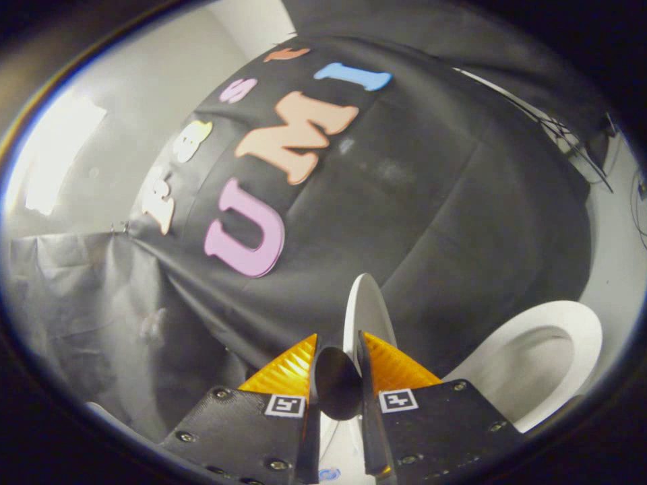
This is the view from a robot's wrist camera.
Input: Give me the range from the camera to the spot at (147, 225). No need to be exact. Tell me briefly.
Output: Roughly 91 centimeters.
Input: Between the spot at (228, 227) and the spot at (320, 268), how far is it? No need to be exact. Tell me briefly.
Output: I'd say 37 centimeters.
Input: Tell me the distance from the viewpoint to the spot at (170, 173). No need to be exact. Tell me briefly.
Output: Depth: 83 centimeters.
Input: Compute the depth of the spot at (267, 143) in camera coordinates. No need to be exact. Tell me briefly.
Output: 66 centimeters or so.
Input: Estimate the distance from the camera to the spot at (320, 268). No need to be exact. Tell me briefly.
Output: Close to 63 centimeters.
